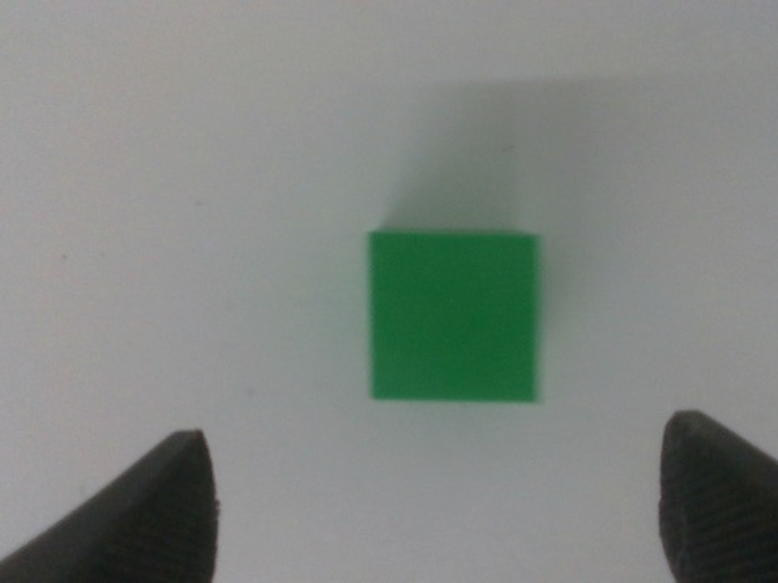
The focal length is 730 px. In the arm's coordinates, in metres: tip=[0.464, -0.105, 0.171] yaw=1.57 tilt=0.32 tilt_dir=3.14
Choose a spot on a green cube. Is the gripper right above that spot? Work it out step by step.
Green cube: at (454, 277)
Spot straight below the gripper: (440, 375)
Error right in the image ≈ 0.005 m
Error up in the image ≈ 0.028 m
Image right, in the arm's axes = (cos(yaw), sin(yaw)) = (cos(1.57), sin(1.57)) = (0.001, 1.000)
Image up, in the arm's axes = (-sin(yaw), cos(yaw)) = (-1.000, 0.001)
Move = error right · image right + error up · image up = 0.005 · (0.001, 1.000) + 0.028 · (-1.000, 0.001) = (-0.028, 0.005) m
Target = tip + move = (0.464, -0.105) + (-0.028, 0.005) = (0.436, -0.100) m
Distance to move = √((-0.028)² + 0.005²) = 0.028 m
Lined up (within 0.02 m)? 0.028 ≥ 0.02, so no
